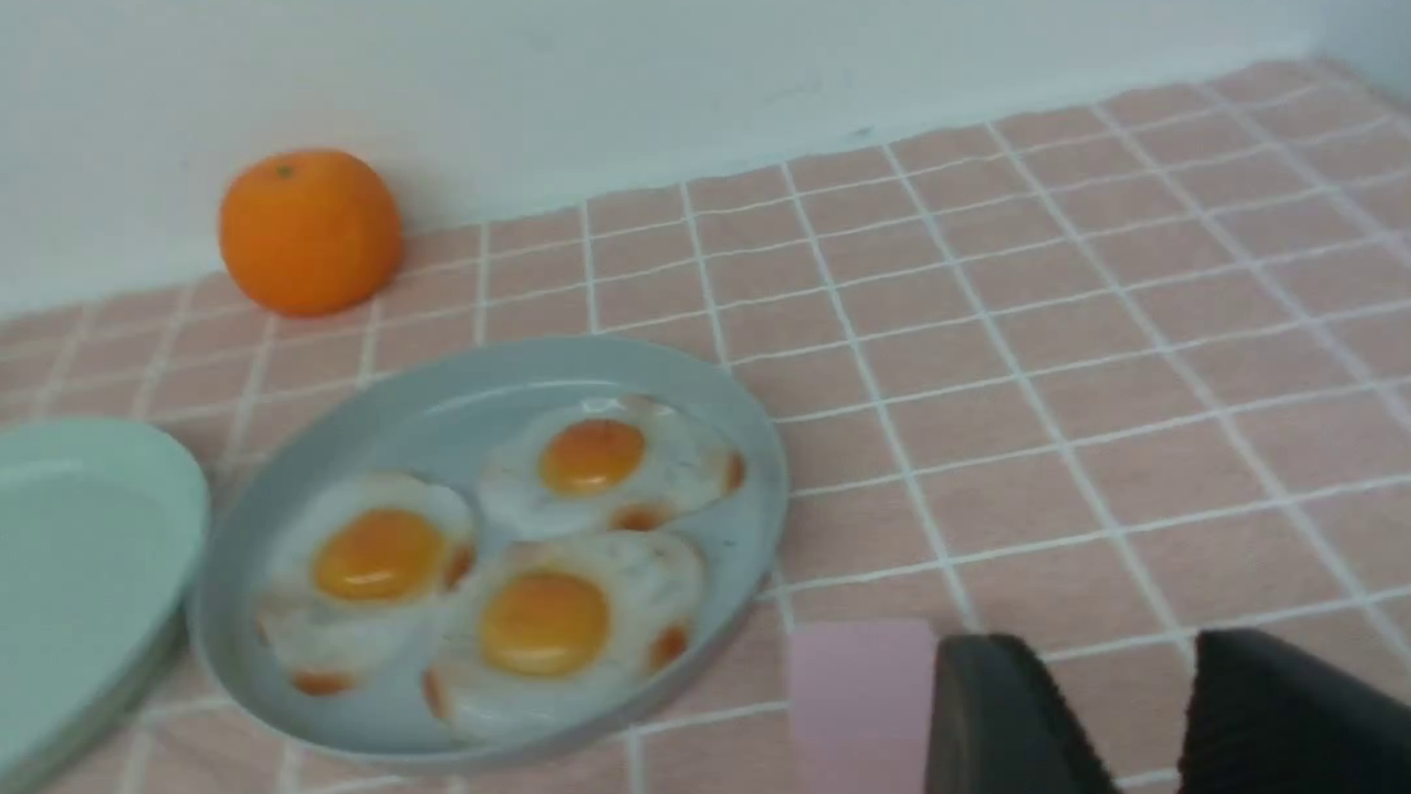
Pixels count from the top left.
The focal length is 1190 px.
What sign is the fried egg at pixel <376, 543>'s horizontal offset from centre if rightward counts as positive, negative or positive? Answer: negative
Cropping in from just one edge, from which edge, bottom or top, would the brown crust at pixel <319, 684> survive longer than the fried egg at pixel <376, 543>? Answer: top
